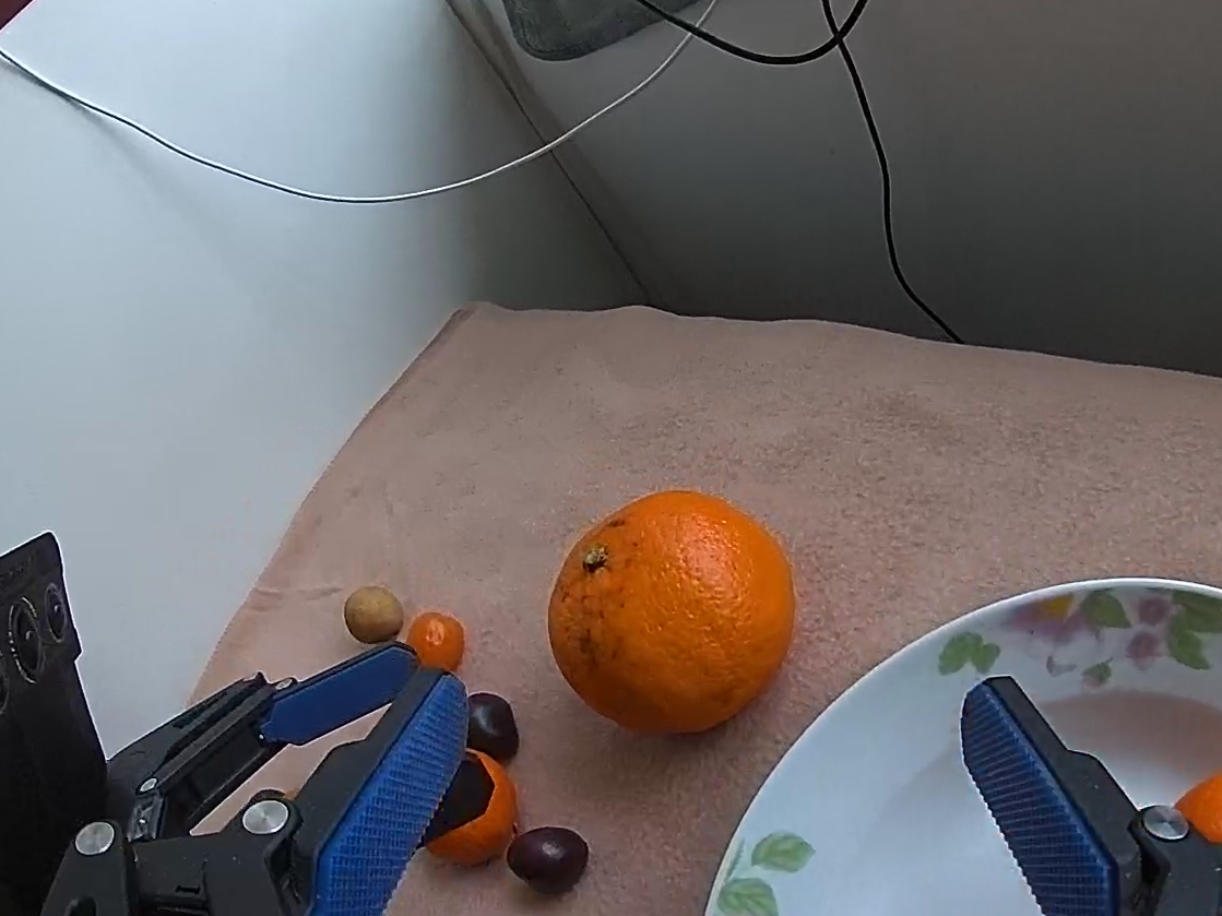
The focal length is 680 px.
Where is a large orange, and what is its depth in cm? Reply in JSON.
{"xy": [672, 607], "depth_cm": 16.9}
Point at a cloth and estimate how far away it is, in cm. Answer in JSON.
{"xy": [926, 484], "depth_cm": 21.6}
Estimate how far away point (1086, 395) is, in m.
0.207
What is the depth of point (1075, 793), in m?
0.074
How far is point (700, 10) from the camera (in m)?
0.299
